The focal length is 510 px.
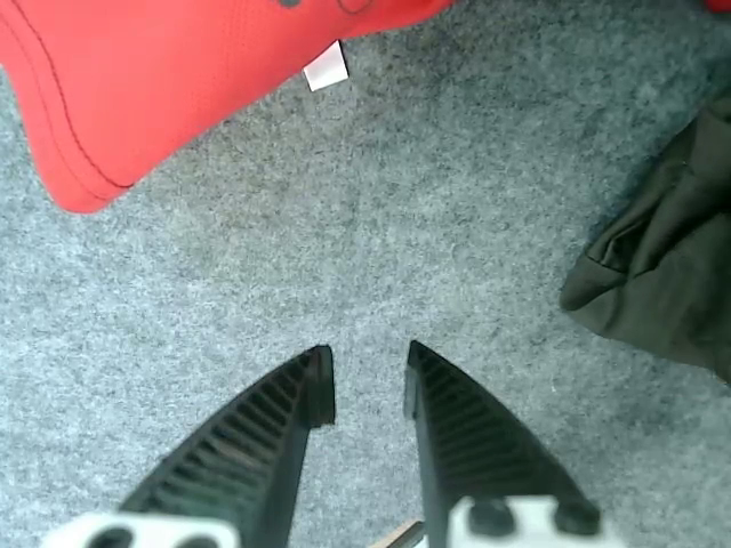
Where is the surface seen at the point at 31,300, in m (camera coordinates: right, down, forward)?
(-0.136, 0.010, 0.211)

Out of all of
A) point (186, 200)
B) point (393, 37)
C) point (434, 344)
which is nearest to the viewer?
point (393, 37)

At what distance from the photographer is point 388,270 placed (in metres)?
0.208

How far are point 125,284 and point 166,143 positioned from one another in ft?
0.310

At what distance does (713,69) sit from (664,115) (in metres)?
0.022

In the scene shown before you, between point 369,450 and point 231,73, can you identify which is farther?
point 369,450

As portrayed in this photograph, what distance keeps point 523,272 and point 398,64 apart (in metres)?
0.094

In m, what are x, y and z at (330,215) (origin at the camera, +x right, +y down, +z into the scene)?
(-0.013, -0.023, 0.199)

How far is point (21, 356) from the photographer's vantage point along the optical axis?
0.723 feet

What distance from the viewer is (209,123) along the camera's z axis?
13.7cm

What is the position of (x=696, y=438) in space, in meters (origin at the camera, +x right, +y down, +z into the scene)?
(0.156, 0.077, 0.242)

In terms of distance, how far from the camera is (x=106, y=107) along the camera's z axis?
0.134 meters

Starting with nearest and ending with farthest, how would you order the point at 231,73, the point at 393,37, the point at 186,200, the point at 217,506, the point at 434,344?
the point at 217,506
the point at 231,73
the point at 393,37
the point at 186,200
the point at 434,344

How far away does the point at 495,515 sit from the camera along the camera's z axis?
7.5cm

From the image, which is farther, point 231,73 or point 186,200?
point 186,200

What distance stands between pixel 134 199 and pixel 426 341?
130mm

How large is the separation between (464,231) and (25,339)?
188mm

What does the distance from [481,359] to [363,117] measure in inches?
4.46

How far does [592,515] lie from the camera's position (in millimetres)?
76

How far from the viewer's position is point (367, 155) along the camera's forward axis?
0.191 metres

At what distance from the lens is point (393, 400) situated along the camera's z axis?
0.757 ft

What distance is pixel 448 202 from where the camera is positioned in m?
0.198

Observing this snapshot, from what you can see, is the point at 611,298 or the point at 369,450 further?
the point at 369,450
